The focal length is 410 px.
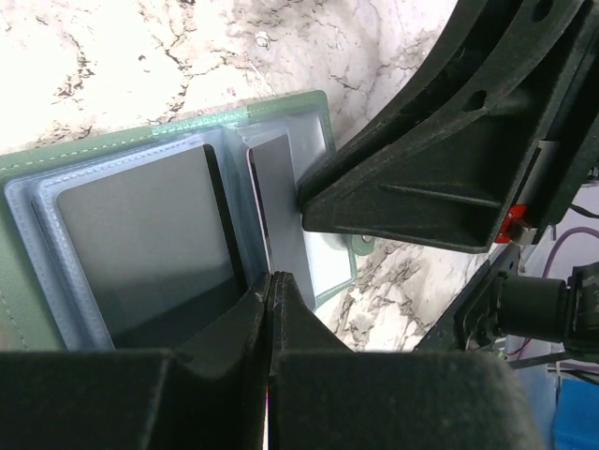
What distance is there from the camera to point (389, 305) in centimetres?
27.0

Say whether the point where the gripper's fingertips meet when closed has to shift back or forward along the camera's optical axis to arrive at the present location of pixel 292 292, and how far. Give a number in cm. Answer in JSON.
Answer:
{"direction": "back", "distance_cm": 3.2}

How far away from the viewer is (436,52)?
0.176 meters

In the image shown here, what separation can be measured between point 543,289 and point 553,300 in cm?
1.4

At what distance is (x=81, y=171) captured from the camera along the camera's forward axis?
10.9cm

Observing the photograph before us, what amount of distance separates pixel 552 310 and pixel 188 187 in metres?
0.373

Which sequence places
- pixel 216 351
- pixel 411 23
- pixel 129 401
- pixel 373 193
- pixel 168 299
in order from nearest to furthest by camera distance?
pixel 129 401 < pixel 216 351 < pixel 168 299 < pixel 373 193 < pixel 411 23

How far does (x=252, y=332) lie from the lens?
88mm

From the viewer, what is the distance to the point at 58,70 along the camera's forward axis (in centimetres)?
11.7

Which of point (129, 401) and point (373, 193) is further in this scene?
point (373, 193)

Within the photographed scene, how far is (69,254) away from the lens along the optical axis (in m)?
0.106

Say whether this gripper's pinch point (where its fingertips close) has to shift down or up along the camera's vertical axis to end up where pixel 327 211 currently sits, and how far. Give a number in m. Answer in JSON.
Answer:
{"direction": "up", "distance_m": 0.026}

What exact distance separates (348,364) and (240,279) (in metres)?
0.124

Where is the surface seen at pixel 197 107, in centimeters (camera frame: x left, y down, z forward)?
(3.9, -4.4, 15.3)

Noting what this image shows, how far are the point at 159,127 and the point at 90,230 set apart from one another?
0.044 meters

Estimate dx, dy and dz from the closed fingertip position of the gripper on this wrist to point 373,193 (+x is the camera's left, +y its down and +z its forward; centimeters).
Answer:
(-4.0, -3.3, 2.1)

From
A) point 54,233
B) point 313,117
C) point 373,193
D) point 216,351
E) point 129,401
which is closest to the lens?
point 129,401

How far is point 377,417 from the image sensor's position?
3.0 centimetres

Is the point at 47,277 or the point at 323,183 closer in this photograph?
the point at 47,277

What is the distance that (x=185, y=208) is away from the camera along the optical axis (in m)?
0.133

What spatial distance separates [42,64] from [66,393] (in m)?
0.116

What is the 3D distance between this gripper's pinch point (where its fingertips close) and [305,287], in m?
0.043

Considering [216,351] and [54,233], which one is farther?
[54,233]

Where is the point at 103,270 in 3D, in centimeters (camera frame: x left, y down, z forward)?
(5.6, 1.3, 11.4)

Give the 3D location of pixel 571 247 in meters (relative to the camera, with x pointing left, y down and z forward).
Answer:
(-0.412, 0.033, 0.615)

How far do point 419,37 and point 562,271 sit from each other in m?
0.506

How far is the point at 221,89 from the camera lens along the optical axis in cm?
16.2
